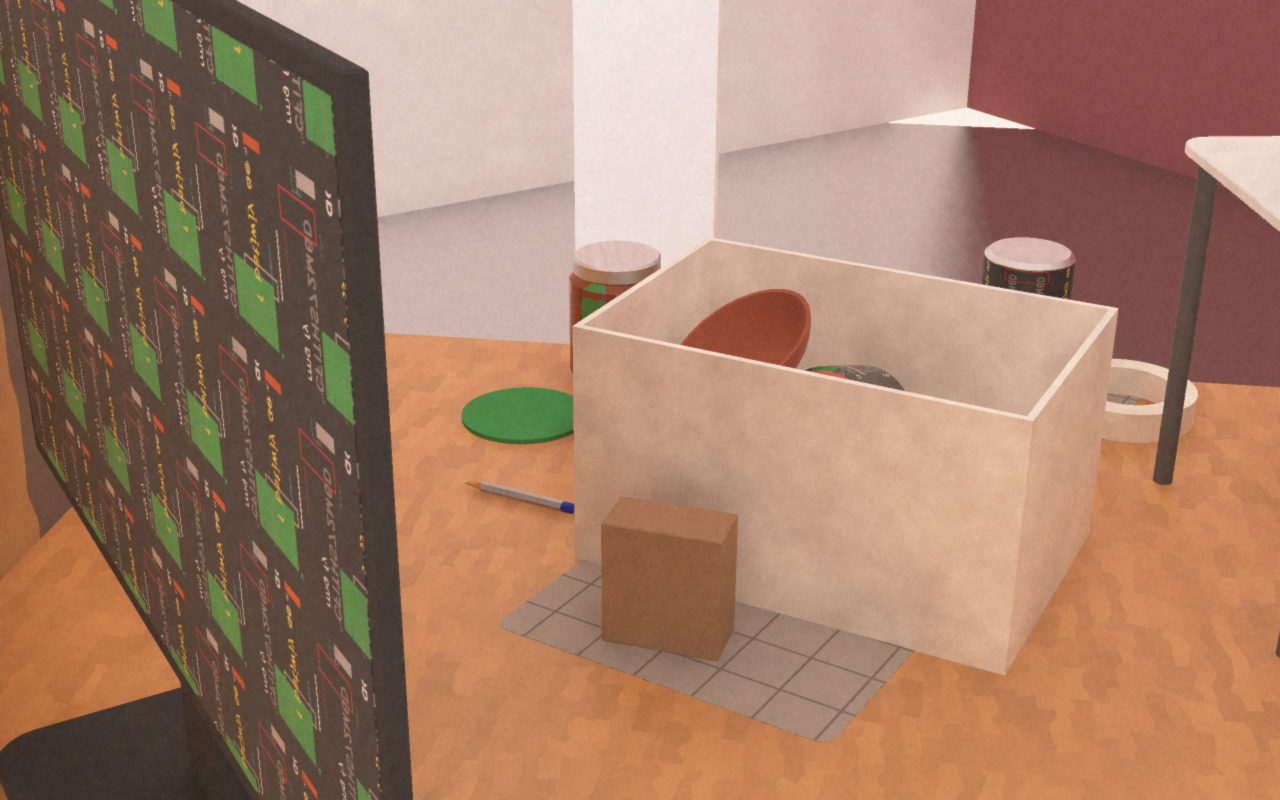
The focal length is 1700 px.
The z-distance from the camera to the spot at (908, 134) is 5.58 m.
The image puts the pencil near (523, 496) at a depth of 1.23 m.
Taking depth into account, the spot at (930, 574) and the spot at (1003, 280) are 0.43 m apart.
Seen from the camera, the box near (668, 577) lies at a depth of 1.03 m.
Between the spot at (930, 574) and the spot at (1089, 126), the lens is nearest to the spot at (930, 574).
Of the spot at (1003, 280) and the spot at (934, 386), the shallower in depth is the spot at (934, 386).
The image puts the coaster near (520, 415) at a depth of 1.36 m.
